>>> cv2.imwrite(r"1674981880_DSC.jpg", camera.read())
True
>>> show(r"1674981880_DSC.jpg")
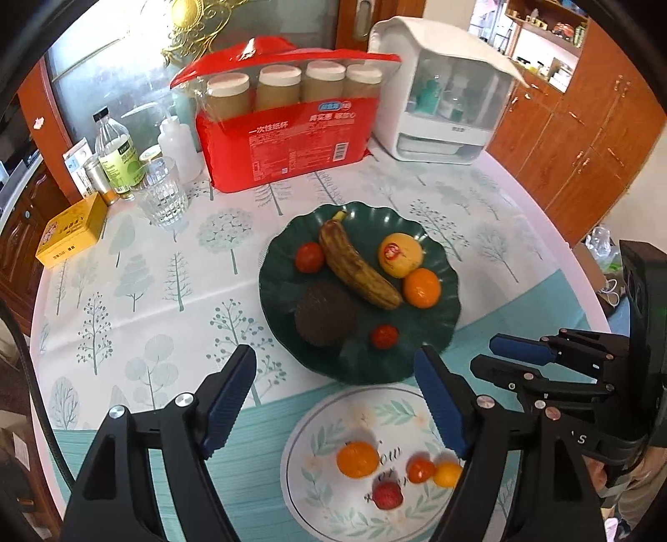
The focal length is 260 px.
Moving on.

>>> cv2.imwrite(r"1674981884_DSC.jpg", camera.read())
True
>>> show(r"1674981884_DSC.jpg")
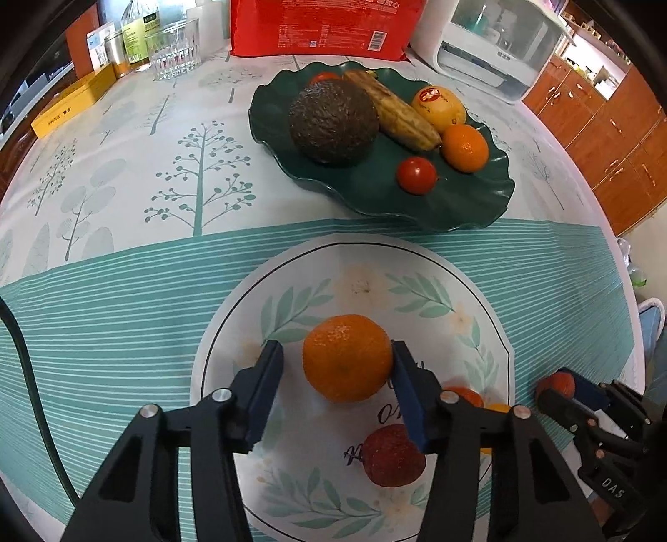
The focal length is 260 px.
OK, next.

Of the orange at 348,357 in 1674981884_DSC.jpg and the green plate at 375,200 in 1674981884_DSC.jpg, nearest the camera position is the orange.
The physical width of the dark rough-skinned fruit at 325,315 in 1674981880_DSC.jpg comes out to 0.059 m.
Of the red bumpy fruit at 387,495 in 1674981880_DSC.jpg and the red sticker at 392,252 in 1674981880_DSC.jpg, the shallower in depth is the red bumpy fruit.
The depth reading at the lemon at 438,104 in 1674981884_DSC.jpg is 0.170 m.
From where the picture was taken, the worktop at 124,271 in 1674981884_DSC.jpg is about 0.126 m away.
